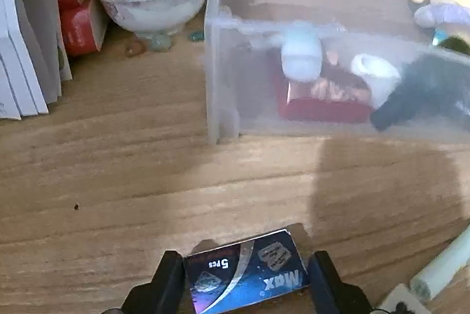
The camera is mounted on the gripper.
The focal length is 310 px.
Question: Give the depth of the small blue box relative to the camera. In mm, please. Roughly is fine. Leave out the unit.
Answer: 119

Question: How much is the width of the small blue box, in mm? Roughly is fine. Leave out the unit.
Answer: 27

Question: How long is it, the small blue box, in mm? Roughly is fine. Leave out the unit.
Answer: 48

